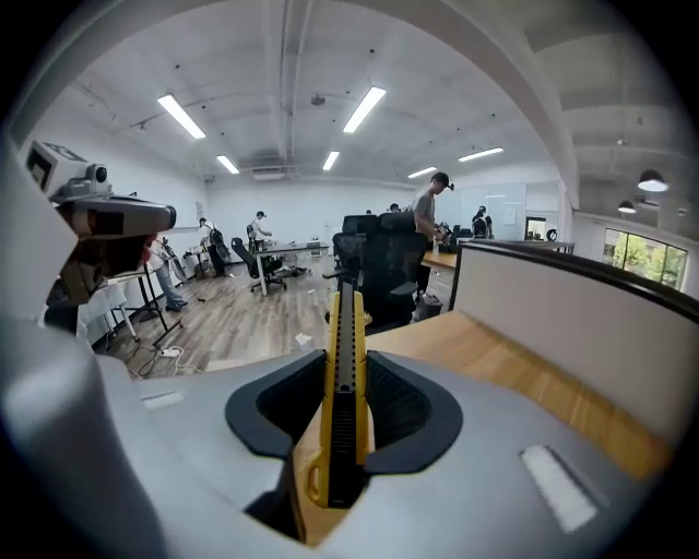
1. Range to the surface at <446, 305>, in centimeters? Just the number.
220.4
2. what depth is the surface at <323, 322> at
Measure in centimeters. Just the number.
197.5
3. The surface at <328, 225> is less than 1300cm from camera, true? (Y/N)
Y
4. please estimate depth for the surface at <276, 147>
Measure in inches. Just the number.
147.4
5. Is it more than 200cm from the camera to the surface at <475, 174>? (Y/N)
Y
